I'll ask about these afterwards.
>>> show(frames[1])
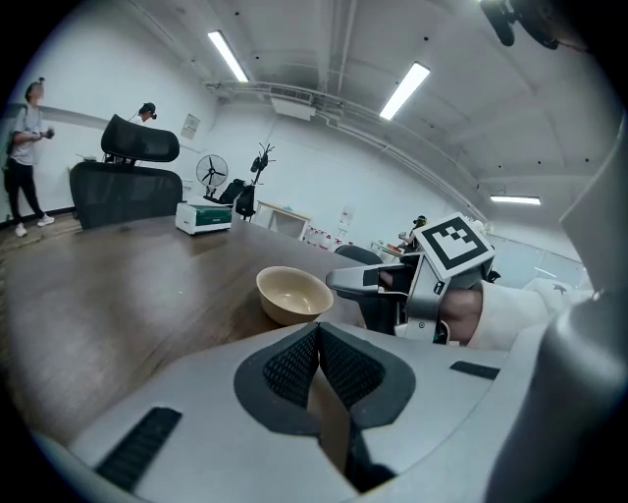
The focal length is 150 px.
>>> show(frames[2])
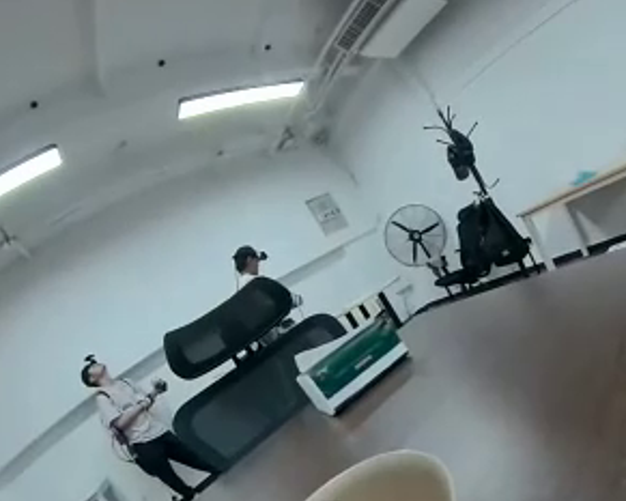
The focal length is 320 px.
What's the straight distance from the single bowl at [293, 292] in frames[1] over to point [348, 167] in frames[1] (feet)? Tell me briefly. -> roughly 11.4 feet
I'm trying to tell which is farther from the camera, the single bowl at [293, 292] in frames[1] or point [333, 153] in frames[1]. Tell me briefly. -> Point [333, 153] in frames[1] is further away.
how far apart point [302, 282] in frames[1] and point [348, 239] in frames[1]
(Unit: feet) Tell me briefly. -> Somewhere around 10.5 feet.
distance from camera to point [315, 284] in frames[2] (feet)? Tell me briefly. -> 13.1 feet or so.
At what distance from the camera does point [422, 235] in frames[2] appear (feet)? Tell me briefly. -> Looks like 12.6 feet.
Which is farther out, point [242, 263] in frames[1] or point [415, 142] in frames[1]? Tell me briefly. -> It would be point [415, 142] in frames[1].
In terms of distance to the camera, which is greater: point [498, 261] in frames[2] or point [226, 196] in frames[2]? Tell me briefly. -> I think point [226, 196] in frames[2].
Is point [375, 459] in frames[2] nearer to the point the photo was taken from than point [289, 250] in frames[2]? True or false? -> true
